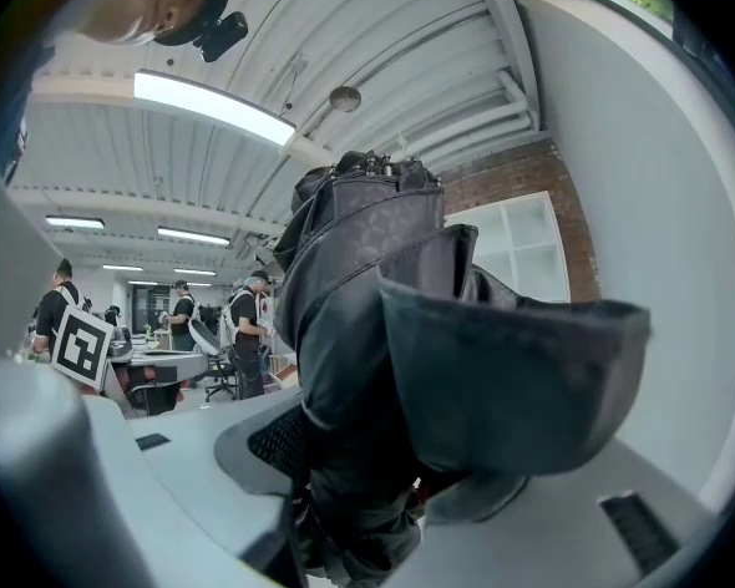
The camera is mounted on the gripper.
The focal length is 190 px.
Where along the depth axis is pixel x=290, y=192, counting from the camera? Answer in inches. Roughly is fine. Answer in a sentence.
Pixel x=290, y=192 lies at roughly 91 inches from the camera.
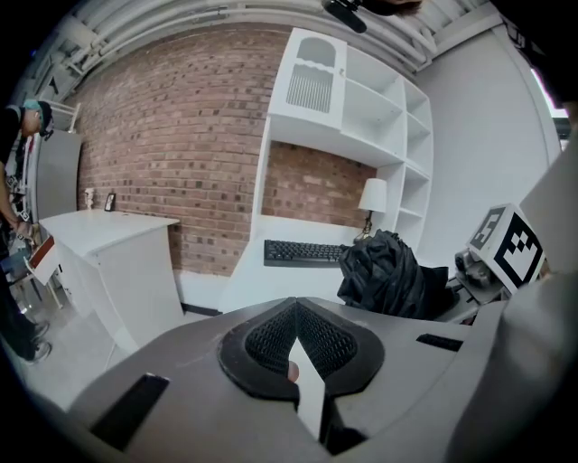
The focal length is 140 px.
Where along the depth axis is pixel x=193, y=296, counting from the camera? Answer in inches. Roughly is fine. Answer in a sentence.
Pixel x=193, y=296 lies at roughly 34 inches from the camera.
